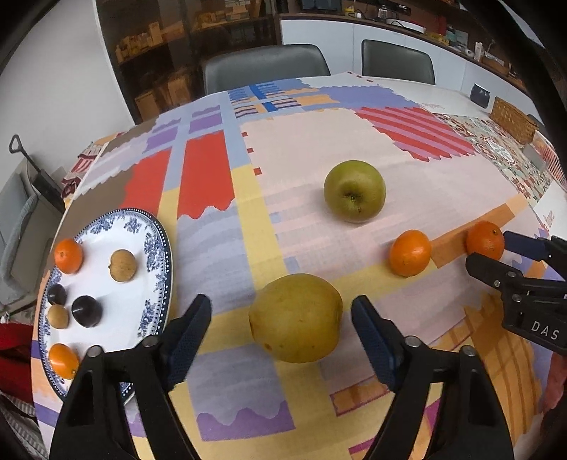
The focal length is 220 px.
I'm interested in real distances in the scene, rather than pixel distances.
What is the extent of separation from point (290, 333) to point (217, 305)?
0.072 m

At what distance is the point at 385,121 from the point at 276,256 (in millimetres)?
292

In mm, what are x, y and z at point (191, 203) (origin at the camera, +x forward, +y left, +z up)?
(207, 92, 38)

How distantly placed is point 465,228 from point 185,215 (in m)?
0.279

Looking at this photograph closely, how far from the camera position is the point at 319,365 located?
11.5 cm

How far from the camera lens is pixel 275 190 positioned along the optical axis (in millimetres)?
203

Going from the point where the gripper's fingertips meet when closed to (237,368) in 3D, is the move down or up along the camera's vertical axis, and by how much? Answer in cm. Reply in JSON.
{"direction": "down", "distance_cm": 4.5}

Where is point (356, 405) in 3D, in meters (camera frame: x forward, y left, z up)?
(0.097, -0.045, -0.098)

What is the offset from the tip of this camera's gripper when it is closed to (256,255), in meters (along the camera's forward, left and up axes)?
(0.033, 0.018, 0.024)

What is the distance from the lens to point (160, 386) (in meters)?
0.047

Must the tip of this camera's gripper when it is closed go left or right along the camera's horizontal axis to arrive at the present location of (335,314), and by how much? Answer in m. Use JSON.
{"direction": "right", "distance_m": 0.026}

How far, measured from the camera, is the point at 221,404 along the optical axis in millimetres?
104

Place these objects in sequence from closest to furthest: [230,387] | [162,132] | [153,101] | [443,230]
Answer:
[230,387], [443,230], [162,132], [153,101]

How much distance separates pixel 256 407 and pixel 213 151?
0.923 ft

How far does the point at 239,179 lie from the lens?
0.219m

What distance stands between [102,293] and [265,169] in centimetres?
21.1

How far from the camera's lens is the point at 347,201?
0.151m

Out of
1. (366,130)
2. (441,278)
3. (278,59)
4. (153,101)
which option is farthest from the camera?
(153,101)

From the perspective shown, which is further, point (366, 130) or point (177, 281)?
point (366, 130)

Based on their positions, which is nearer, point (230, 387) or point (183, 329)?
point (183, 329)

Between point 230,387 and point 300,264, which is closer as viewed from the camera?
point 230,387

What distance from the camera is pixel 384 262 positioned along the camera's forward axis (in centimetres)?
15.0

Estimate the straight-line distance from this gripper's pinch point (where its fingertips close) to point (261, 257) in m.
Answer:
0.042

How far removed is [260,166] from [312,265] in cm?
13.1

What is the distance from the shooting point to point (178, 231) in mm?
187

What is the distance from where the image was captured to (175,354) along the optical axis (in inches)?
2.60

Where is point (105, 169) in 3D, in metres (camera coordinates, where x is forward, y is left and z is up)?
(0.306, 0.345, 0.140)
